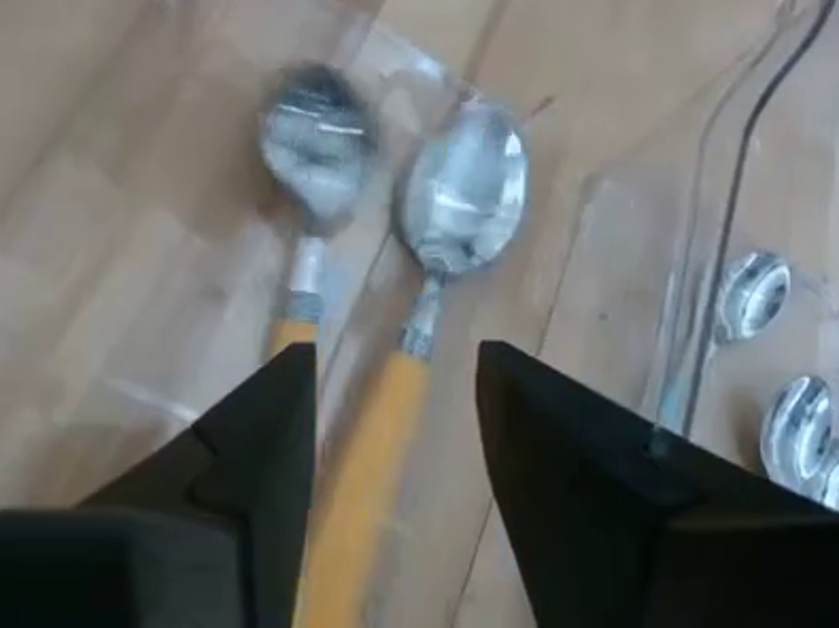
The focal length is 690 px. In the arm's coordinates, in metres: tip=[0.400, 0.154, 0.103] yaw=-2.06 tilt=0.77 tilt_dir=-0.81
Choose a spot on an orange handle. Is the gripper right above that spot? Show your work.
Orange handle: pixel (360, 497)
Spot straight below the gripper: (259, 432)
Gap right in the picture ≈ 0.030 m
Gap up in the picture ≈ -0.018 m
Picture right, in the arm's axes = (cos(yaw), sin(yaw)) = (cos(-2.06), sin(-2.06)) = (-0.470, -0.883)
Picture up, in the arm's axes = (-sin(yaw), cos(yaw)) = (0.883, -0.470)
Move = gap right * picture right + gap up * picture up = 0.030 * (-0.470, -0.883) + (-0.018) * (0.883, -0.470) = (-0.030, -0.018) m
Target = tip + move = (0.400, 0.154) + (-0.030, -0.018) = (0.370, 0.136) m
Distance to move = sqrt((-0.030)^2 + (-0.018)^2) = 0.035 m
Lined up (within 0.02 m)? 0.035 >= 0.02, so no
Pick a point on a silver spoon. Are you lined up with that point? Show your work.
Silver spoon: pixel (464, 194)
Spot straight below the gripper: (259, 432)
Gap right in the picture ≈ 0.063 m
Gap up in the picture ≈ 0.078 m
Picture right, in the arm's axes = (cos(yaw), sin(yaw)) = (cos(-2.06), sin(-2.06)) = (-0.470, -0.883)
Picture up, in the arm's axes = (-sin(yaw), cos(yaw)) = (0.883, -0.470)
Move = gap right * picture right + gap up * picture up = 0.063 * (-0.470, -0.883) + 0.078 * (0.883, -0.470) = (0.039, -0.092) m
Target = tip + move = (0.400, 0.154) + (0.039, -0.092) = (0.439, 0.062) m
Distance to move = sqrt(0.039^2 + (-0.092)^2) = 0.100 m
Lined up (within 0.02 m)? 0.100 >= 0.02, so no
